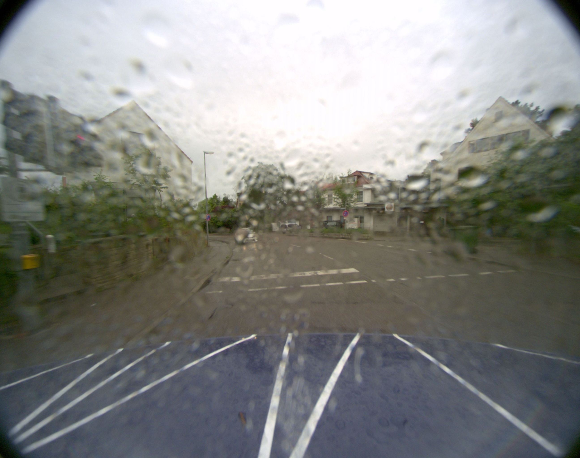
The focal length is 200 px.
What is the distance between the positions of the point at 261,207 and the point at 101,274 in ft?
134

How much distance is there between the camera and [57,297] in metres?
4.45

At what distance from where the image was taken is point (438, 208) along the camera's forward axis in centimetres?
2233

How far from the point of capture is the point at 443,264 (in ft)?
25.7

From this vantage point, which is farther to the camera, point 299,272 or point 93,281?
point 299,272

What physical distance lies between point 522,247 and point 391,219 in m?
20.8

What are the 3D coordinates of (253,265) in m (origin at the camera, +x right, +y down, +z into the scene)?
(-1.74, 1.58, 9.33)

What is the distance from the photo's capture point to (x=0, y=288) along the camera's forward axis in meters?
2.91

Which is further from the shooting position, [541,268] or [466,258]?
[466,258]

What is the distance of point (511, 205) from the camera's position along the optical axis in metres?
16.7

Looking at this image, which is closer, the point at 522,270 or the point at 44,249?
the point at 44,249

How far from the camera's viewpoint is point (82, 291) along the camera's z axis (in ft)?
15.3

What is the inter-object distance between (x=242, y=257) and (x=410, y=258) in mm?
8941

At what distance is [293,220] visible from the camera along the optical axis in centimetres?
4026

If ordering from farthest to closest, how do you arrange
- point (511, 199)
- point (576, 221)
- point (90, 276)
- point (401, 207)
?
point (401, 207)
point (511, 199)
point (576, 221)
point (90, 276)

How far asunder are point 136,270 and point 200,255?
22.4 ft

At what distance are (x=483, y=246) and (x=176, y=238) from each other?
18.2 meters

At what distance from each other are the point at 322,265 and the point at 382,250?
222 inches

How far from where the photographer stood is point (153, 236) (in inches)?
357

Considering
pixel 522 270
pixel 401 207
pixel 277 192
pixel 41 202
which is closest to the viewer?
pixel 522 270

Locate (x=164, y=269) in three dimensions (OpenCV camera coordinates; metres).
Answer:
(-4.68, 1.42, 7.51)

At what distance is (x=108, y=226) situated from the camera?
729 centimetres

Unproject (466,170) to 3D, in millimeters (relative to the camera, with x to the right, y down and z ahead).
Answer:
(19459, -6698, 22562)
